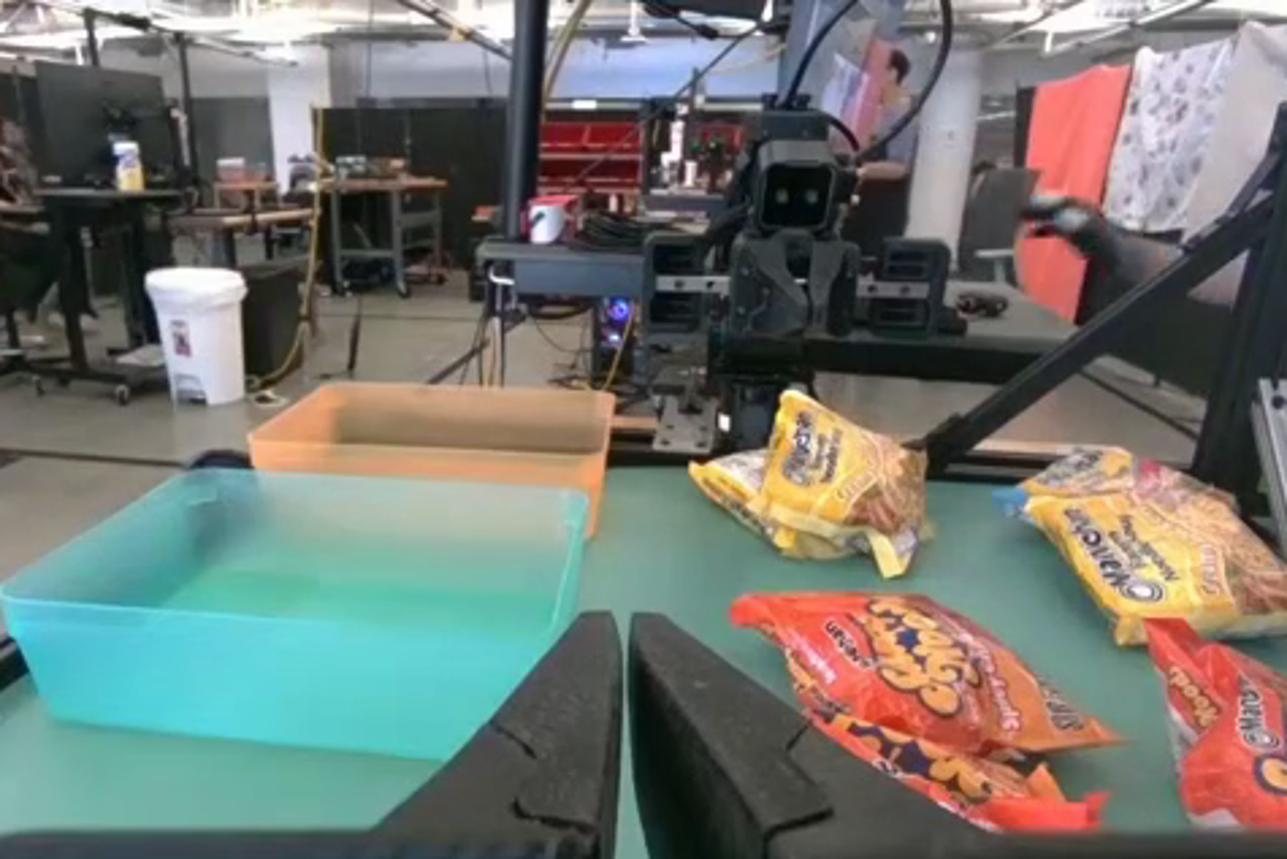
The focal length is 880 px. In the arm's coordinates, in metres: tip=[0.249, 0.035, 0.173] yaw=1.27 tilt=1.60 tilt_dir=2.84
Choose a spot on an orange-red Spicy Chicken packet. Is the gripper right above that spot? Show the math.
Orange-red Spicy Chicken packet: at (890, 654)
Going straight down, the gripper lands: below the picture
Error right in the picture ≈ 0.141 m
Error up in the picture ≈ 0.241 m
Picture right, in the arm's axes = (cos(yaw), sin(yaw)) = (cos(1.27), sin(1.27)) = (0.296, 0.955)
Picture up, in the arm's axes = (-sin(yaw), cos(yaw)) = (-0.955, 0.296)
Move = error right * picture right + error up * picture up = 0.141 * (0.296, 0.955) + 0.241 * (-0.955, 0.296) = (-0.188, 0.206) m
Target = tip + move = (0.249, 0.035) + (-0.188, 0.206) = (0.061, 0.241) m
Distance to move = sqrt((-0.188)^2 + 0.206^2) = 0.279 m
Lined up (within 0.02 m)? 0.279 >= 0.02, so no
